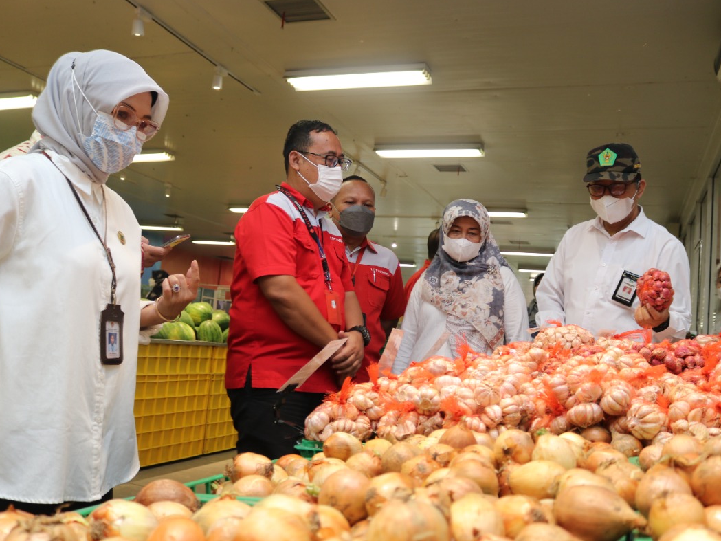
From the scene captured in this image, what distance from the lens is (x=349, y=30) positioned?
5876 mm

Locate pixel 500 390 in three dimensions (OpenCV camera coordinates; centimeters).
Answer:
(36, 31, 173)

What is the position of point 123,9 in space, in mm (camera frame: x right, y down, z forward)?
(-2049, -2254, 5871)

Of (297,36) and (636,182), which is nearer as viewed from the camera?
(636,182)

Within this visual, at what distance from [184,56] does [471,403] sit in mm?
5967

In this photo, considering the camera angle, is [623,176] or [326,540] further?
[623,176]

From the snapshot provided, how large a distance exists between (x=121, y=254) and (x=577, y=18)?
4743mm

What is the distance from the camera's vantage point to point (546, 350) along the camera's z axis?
87.7 inches

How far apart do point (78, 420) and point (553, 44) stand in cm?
542

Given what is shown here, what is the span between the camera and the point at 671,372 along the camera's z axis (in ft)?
6.46

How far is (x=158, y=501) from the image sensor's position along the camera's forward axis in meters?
1.10

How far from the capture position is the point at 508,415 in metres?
1.65

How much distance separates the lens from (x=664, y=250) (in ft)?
9.18

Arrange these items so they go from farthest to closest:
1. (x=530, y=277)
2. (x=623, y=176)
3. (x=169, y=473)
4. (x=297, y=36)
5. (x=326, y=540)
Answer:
(x=530, y=277) → (x=297, y=36) → (x=169, y=473) → (x=623, y=176) → (x=326, y=540)

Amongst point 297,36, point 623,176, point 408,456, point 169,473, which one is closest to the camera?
point 408,456

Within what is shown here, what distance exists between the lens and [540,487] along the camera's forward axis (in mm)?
1069

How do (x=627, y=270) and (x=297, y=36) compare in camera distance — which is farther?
(x=297, y=36)

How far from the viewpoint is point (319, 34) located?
19.8 feet

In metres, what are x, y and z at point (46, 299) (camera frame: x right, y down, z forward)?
(-0.77, 0.07, 1.67)

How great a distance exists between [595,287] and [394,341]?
0.93 m

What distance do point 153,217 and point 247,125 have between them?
7828mm

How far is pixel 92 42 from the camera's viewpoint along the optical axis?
6.56m

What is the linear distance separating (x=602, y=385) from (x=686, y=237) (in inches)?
478
